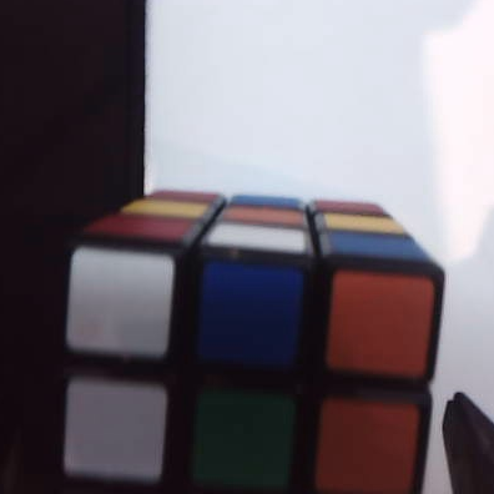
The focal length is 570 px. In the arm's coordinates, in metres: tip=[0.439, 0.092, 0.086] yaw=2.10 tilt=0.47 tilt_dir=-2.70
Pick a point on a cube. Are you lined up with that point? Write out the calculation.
Cube: at (251, 344)
Going straight down, the gripper lands at: (237, 413)
Gap right in the image ≈ 0.002 m
Gap up in the image ≈ 0.016 m
Image right, in the arm's axes = (cos(yaw), sin(yaw)) = (cos(2.10), sin(2.10)) = (-0.505, 0.863)
Image up, in the arm's axes = (-sin(yaw), cos(yaw)) = (-0.863, -0.505)
Move = gap right × image right + gap up × image up = 0.002 × (-0.505, 0.863) + 0.016 × (-0.863, -0.505) = (-0.015, -0.006) m
Target = tip + move = (0.439, 0.092) + (-0.015, -0.006) = (0.424, 0.086) m
Length of the move = √((-0.015)² + (-0.006)²) = 0.016 m
Lined up (within 0.02 m)? 0.016 < 0.02, so yes
